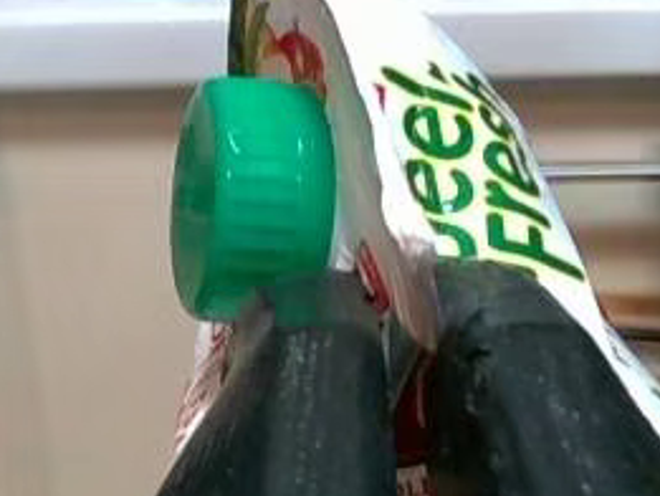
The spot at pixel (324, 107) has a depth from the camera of 5 inches.
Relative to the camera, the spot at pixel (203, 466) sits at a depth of 3 inches.
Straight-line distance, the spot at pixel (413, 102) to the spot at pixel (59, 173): 19 inches.
